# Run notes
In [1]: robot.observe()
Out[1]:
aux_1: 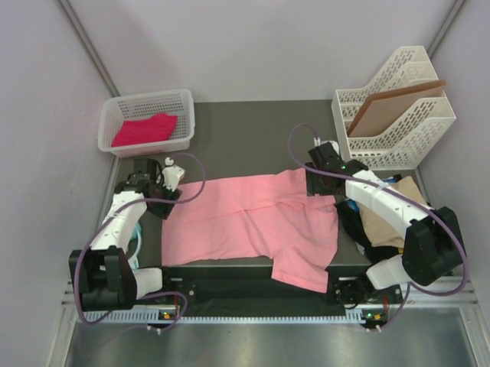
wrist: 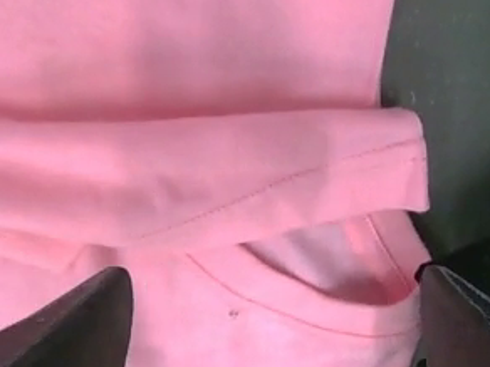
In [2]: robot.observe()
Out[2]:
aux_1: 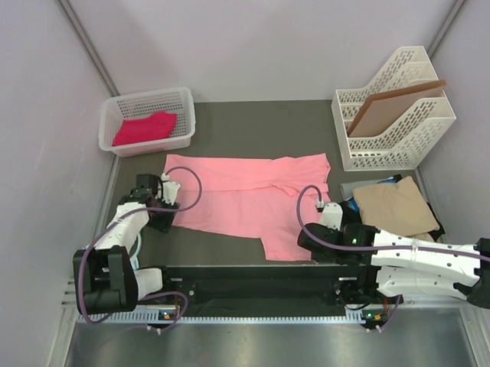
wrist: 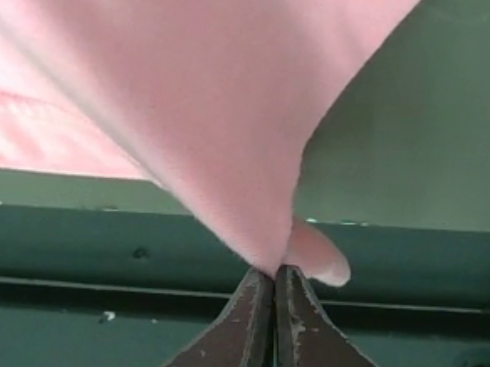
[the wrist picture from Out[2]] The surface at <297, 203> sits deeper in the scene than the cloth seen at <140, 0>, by 3 cm.
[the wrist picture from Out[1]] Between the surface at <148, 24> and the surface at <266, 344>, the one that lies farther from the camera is the surface at <266, 344>.
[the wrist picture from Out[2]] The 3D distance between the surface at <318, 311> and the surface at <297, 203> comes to 11 cm.
